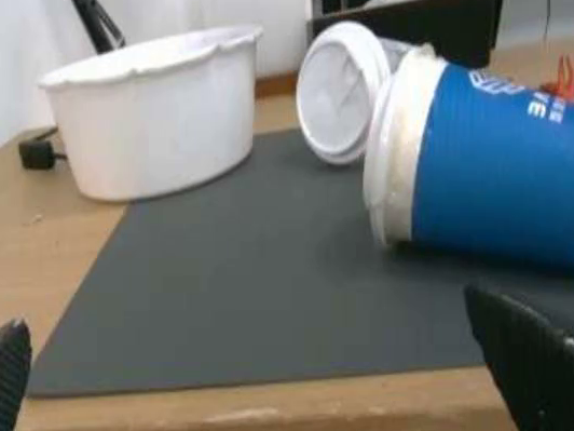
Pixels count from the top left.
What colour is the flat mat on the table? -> Dark grey
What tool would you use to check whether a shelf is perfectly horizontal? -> A spirit level
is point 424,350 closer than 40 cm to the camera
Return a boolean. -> True
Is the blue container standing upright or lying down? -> It is lying on its side.
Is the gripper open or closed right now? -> The gripper is open, with its fingers wide apart.
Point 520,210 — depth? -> About 28.0 cm.
